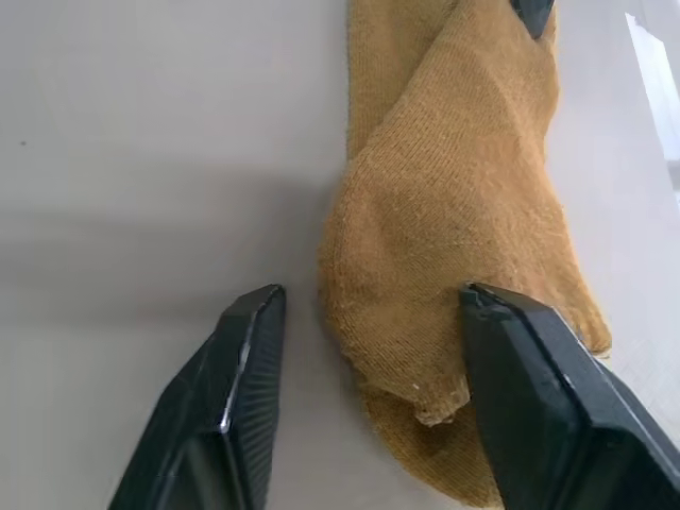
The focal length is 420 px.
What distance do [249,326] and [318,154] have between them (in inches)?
2.07

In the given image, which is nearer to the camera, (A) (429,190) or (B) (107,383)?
(B) (107,383)

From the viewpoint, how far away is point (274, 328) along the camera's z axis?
0.287 feet

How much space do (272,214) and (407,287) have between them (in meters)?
0.037

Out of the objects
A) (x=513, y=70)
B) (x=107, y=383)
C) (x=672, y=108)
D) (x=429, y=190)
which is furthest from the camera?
(x=672, y=108)

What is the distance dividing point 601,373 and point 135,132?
100 millimetres

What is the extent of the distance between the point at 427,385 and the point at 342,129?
0.235 feet

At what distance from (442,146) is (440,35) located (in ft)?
0.133

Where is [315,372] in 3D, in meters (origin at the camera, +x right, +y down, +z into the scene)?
(-0.004, 0.026, 0.094)

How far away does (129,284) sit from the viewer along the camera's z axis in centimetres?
8.4

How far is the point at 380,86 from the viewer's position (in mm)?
128

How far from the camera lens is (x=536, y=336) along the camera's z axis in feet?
0.227

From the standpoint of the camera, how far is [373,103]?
0.125 metres

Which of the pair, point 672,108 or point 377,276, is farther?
point 672,108

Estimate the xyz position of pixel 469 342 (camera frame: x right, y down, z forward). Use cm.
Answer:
(2.9, 1.8, 9.0)

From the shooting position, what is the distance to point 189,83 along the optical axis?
0.101 meters

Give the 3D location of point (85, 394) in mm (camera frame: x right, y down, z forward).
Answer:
(-46, 25, 76)

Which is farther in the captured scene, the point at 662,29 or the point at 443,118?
the point at 662,29

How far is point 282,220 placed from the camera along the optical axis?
10.0 cm

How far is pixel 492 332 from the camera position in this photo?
7.8 cm

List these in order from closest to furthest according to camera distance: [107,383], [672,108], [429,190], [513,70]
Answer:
[107,383] → [429,190] → [513,70] → [672,108]

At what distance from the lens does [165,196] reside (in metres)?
0.092

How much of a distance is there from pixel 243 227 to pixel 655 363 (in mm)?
202
